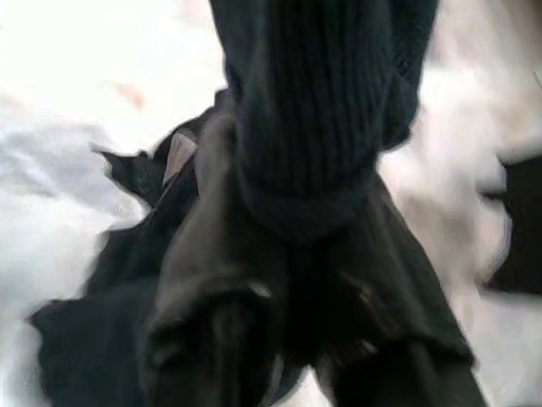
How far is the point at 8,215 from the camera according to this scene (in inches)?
26.14

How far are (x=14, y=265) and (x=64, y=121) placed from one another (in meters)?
0.246

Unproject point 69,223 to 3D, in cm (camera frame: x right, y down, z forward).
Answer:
(-32.7, 3.3, 69.3)

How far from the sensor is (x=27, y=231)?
0.669 m

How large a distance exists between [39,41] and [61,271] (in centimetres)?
39.4

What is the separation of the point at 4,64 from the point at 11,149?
14.6 cm

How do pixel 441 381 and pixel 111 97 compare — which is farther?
pixel 111 97

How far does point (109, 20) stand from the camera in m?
0.778

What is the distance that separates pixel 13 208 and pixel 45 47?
0.282 metres

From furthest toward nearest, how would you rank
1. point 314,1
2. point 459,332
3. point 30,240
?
point 30,240 → point 459,332 → point 314,1

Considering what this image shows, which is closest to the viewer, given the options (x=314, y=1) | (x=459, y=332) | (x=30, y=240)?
(x=314, y=1)

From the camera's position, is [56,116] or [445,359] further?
[56,116]

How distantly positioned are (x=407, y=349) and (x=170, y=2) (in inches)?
34.81

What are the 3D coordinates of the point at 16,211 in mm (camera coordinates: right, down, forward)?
(-400, 13, 668)

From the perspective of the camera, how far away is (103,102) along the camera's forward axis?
2.452 ft

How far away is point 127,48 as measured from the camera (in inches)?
30.76

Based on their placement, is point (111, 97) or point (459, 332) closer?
point (459, 332)

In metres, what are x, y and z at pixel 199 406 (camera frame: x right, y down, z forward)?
(-0.012, 0.033, 0.070)

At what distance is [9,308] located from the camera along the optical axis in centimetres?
64.2

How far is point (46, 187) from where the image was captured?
0.690m

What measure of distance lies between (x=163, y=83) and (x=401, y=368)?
2.605ft

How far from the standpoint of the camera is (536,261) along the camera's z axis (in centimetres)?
82.5

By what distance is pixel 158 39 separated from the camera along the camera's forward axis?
2.646 ft
